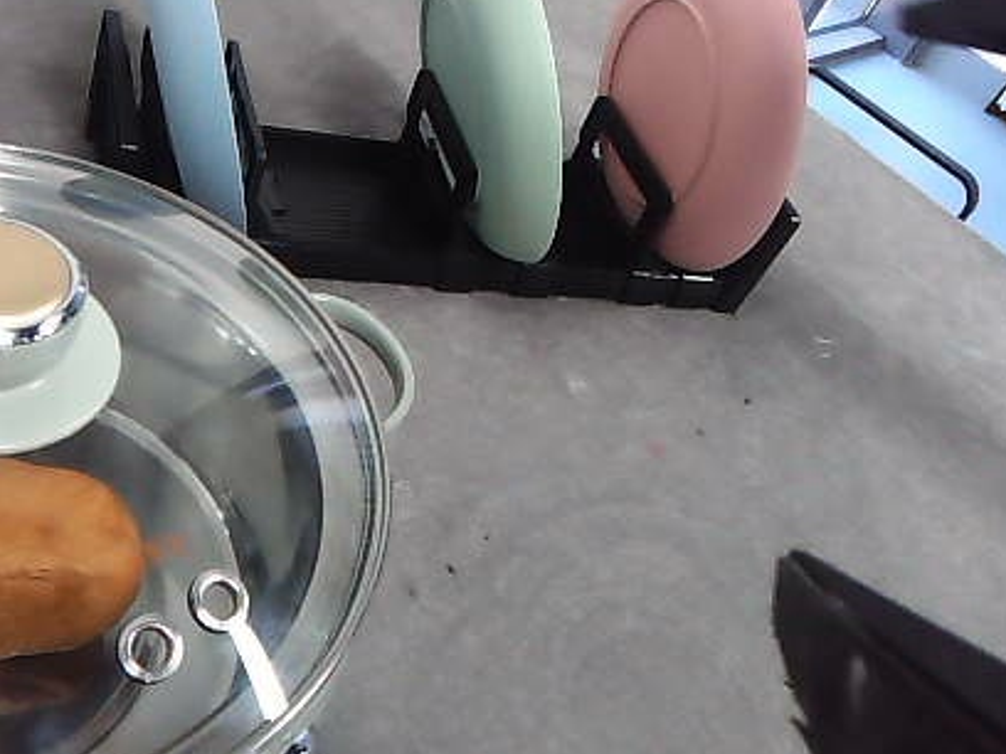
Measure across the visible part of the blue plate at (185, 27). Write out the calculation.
True size ≈ 2.9 cm
Opposite edges: (152, 34), (218, 22)
Size in pixels = √((218 − 152)² + (34 − 22)²) = 67 px
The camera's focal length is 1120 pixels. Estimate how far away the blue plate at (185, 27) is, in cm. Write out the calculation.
Distance from the camera = focal length × true size ÷ size in pixels = 1120 × 2.9 ÷ 67 = 48.5 cm
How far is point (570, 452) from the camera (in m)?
0.587
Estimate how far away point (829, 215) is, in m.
0.866
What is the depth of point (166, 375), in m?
0.426
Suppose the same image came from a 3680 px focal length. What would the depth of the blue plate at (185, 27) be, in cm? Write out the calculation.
Distance from the camera = focal length × true size ÷ size in pixels = 3680 × 2.9 ÷ 67 = 159.3 cm
